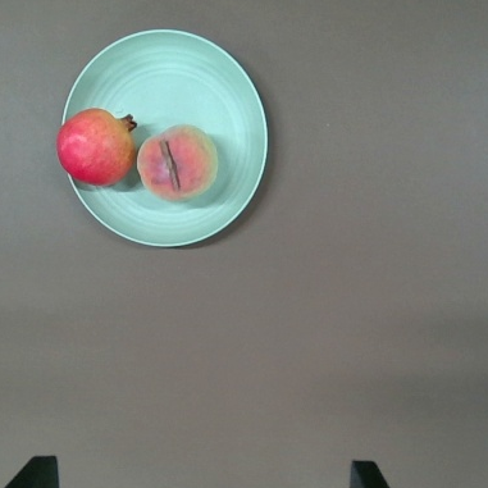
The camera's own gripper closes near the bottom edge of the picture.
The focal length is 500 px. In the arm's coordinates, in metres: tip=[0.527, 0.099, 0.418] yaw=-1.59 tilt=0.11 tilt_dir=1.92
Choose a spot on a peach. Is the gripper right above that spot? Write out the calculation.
Peach: pixel (177, 162)
Spot straight below the gripper: (266, 283)
Gap right in the image ≈ -0.083 m
Gap up in the image ≈ 0.132 m
Image right, in the arm's axes = (cos(yaw), sin(yaw)) = (cos(-1.59), sin(-1.59)) = (-0.019, -1.000)
Image up, in the arm's axes = (-sin(yaw), cos(yaw)) = (1.000, -0.019)
Move = gap right · image right + gap up · image up = -0.083 · (-0.019, -1.000) + 0.132 · (1.000, -0.019) = (0.134, 0.080) m
New position = tip + move = (0.527, 0.099) + (0.134, 0.080) = (0.661, 0.179) m
Distance to move = √(0.134² + 0.080²) = 0.156 m
Lined up (within 0.02 m)? 0.156 ≥ 0.02, so no
